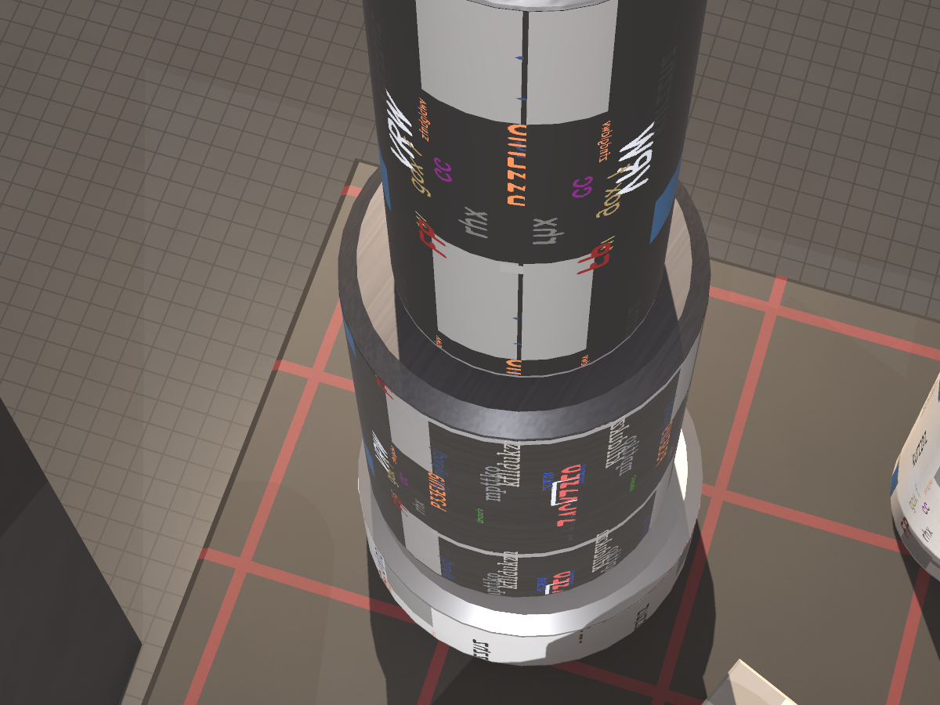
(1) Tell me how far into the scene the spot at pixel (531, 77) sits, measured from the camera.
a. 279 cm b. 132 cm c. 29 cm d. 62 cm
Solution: c
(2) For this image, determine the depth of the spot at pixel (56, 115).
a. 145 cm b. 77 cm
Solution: a
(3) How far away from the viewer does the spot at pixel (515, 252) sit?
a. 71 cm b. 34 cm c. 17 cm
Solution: b
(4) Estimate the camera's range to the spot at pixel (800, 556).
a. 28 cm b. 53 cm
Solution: b
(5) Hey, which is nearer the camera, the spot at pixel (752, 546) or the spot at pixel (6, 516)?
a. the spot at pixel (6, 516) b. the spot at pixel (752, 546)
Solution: b
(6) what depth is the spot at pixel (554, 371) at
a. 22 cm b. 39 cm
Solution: b
